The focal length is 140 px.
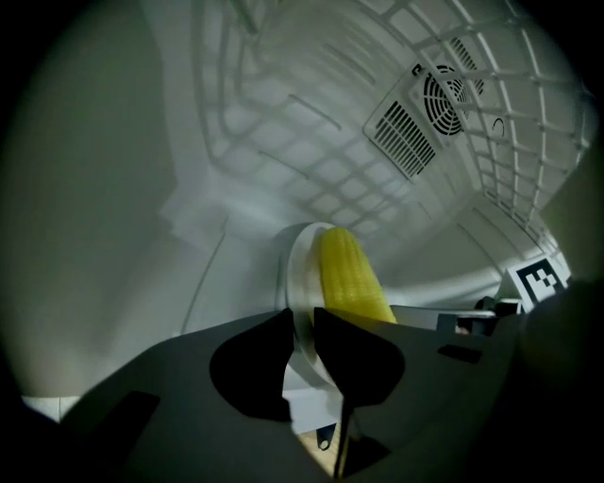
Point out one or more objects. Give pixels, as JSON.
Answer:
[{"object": "white wire shelf", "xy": [490, 113]}, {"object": "yellow corn cob", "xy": [351, 278]}, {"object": "white plate", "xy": [300, 282]}, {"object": "round fan grille", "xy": [442, 93]}]

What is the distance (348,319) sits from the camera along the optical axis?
78mm

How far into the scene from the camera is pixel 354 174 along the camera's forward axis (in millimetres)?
147

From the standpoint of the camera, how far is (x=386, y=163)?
5.43 inches

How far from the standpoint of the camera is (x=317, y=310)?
98 millimetres

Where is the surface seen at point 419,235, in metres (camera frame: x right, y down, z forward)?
(0.204, -0.010, 0.210)

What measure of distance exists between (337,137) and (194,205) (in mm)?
157

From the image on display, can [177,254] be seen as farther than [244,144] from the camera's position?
No

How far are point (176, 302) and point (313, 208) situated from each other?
16.3 cm

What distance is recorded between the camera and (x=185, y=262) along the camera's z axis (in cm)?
9.3

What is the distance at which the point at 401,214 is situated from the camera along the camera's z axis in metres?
0.18

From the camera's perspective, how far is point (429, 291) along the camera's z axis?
189 mm

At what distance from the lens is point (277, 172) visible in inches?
5.50

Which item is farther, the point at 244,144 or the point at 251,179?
the point at 251,179

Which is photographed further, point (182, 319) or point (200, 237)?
point (200, 237)

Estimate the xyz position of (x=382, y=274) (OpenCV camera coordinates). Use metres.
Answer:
(0.153, 0.065, 0.251)

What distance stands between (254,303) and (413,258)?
0.28 m

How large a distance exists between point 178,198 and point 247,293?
0.331 feet
